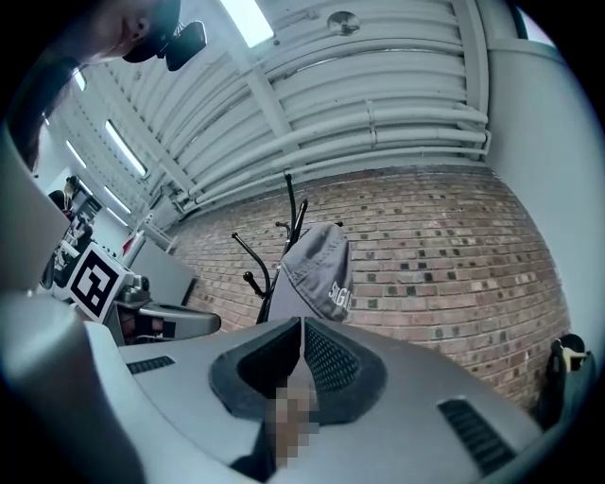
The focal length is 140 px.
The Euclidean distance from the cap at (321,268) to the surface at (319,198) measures 99cm.
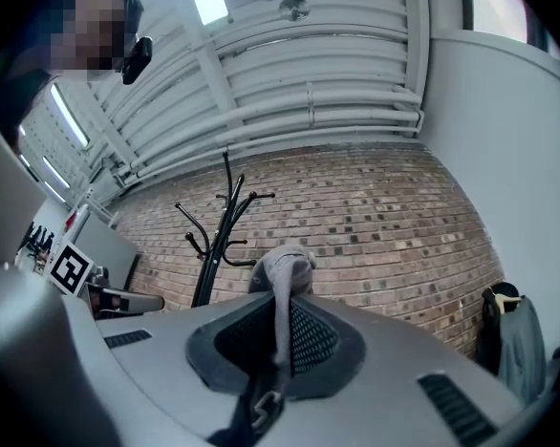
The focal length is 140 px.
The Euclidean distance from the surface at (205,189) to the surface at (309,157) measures 95cm.
